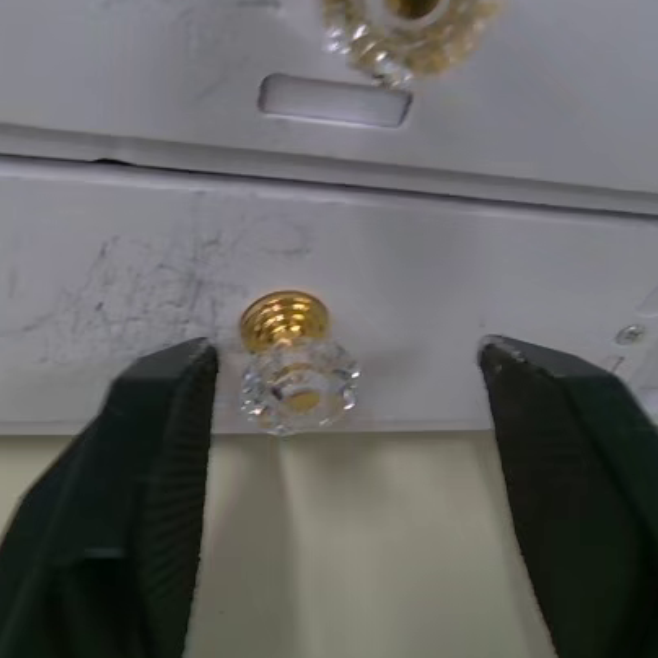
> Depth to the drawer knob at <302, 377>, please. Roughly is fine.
Approximately 85mm.
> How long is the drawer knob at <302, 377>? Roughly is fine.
Approximately 20mm.
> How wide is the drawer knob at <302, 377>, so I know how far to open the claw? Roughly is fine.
Approximately 14mm.
